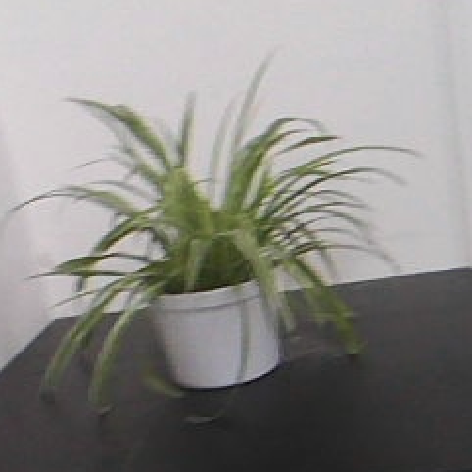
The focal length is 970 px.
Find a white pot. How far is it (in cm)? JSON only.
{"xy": [218, 333], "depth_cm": 115.9}
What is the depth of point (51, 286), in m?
1.615
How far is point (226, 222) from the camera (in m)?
1.140
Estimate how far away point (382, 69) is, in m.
1.453
